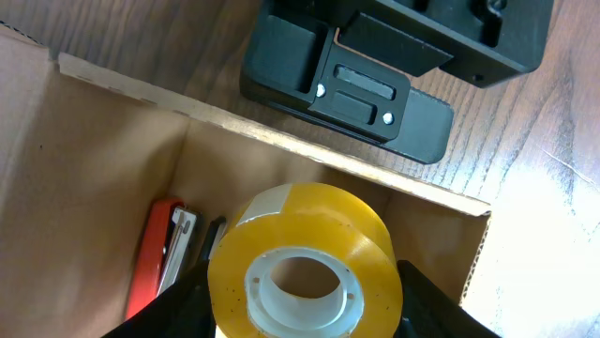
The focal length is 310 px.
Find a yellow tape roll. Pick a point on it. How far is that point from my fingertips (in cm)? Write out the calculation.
Where the fingertips would meet: pixel (299, 277), depth ≈ 9.5 cm
Yellow tape roll: pixel (305, 220), depth ≈ 7.5 cm
Forward = object depth − fingertip depth = 7.5 − 9.5 = -2.0 cm
Right of the fingertips ≈ 0.2 cm
Down from the fingertips ≈ -2.1 cm
Distance = √(forward² + right² + down²) = √((-2.0)² + 0.2² + (-2.1)²) = 2.9 cm
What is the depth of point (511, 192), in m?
0.181
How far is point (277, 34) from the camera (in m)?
0.076
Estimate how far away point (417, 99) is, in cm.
9.5
